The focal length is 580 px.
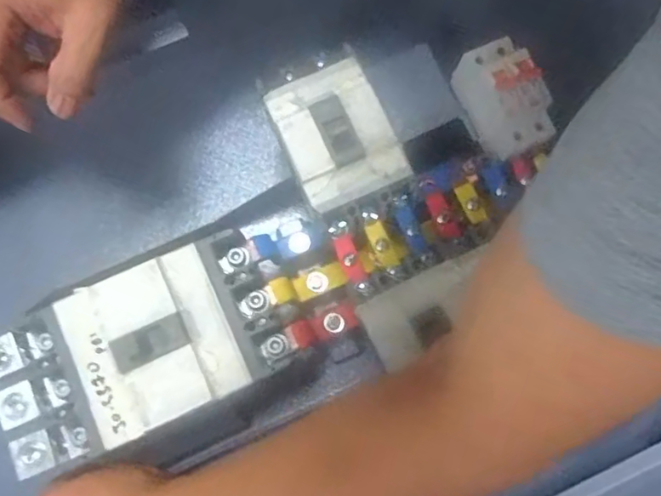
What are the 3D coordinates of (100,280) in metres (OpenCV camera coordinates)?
(-0.158, 0.022, 0.400)

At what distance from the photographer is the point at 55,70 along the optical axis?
347mm

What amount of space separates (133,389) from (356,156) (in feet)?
0.703

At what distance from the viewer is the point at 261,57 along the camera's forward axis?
1.832 ft

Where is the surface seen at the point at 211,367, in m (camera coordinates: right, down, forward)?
(-0.079, 0.079, 0.383)

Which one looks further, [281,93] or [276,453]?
[281,93]

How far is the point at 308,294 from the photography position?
0.459 metres

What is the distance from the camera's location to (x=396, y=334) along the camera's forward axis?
382 millimetres

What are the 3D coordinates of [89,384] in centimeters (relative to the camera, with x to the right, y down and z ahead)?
(-15.8, 9.0, 38.2)

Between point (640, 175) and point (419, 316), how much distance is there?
0.233m

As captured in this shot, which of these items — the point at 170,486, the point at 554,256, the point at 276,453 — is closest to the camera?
the point at 554,256

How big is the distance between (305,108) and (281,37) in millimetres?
184

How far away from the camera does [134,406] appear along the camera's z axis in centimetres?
37.6

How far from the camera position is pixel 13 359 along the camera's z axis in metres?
0.398

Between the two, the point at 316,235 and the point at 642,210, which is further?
the point at 316,235

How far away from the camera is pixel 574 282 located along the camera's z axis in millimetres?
188

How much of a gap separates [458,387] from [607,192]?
10.2 centimetres

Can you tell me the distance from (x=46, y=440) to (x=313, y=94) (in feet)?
0.972

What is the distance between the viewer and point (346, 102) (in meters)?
0.408

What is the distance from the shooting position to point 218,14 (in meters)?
0.549

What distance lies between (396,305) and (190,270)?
0.141 metres

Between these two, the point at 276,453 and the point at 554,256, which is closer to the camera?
the point at 554,256

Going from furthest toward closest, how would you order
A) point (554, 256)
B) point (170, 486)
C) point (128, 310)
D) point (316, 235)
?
point (316, 235) → point (128, 310) → point (170, 486) → point (554, 256)
